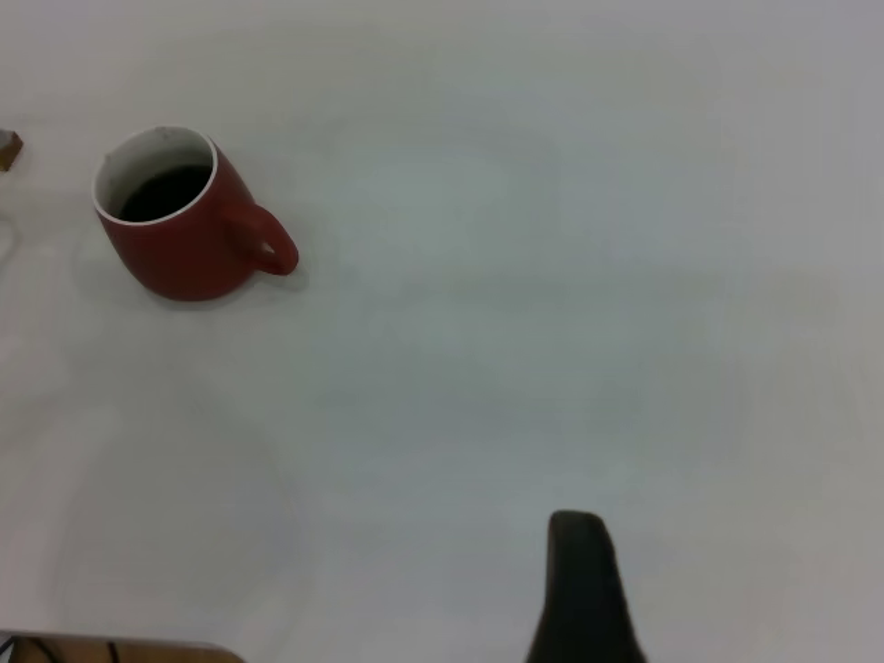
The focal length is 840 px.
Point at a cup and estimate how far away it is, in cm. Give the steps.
Pixel: (173, 249)
Edges: (121, 145), (238, 288)
Size in pixels = sqrt((238 - 121)^2 + (288 - 145)^2) = 185 px
Physical size: about 11.4 cm
Distance = focal length * physical size / size in pixels = 840 * 11.4 / 185 = 51.8 cm
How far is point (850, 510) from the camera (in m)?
0.46
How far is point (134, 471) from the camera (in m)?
0.51
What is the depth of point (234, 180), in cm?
52.3
